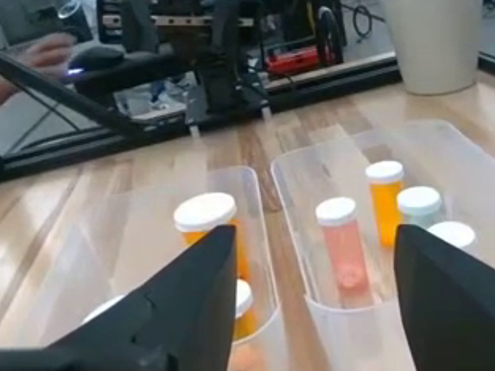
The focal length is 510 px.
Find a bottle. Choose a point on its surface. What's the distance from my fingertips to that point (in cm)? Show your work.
Where the fingertips would meet: pixel (306, 239), depth ≈ 10.9 cm
Bottle: pixel (383, 172), depth ≈ 37.1 cm
Ahead = object depth − fingertip depth = 37.1 − 10.9 = 26.2 cm
Right of the fingertips ≈ 8.1 cm
Down from the fingertips ≈ -0.4 cm
Straight-line distance = √(ahead² + right² + down²) = √(26.2² + 8.1² + (-0.4)²) = 27.4 cm
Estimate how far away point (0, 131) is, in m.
0.787
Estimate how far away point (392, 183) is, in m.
0.367
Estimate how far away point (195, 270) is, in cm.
8.2
